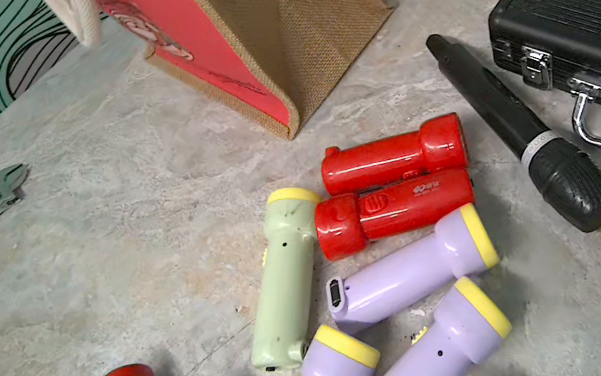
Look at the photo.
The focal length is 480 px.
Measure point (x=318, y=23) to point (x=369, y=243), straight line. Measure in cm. roughly 20.5 centimetres
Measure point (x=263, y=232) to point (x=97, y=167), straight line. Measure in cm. roughly 22.4 centimetres
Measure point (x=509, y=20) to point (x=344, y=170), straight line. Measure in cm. roughly 18.0 centimetres
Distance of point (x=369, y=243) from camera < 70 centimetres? yes
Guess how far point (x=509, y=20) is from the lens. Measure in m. roughly 0.355 metres
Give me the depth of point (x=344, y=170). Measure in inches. roughly 15.8 inches
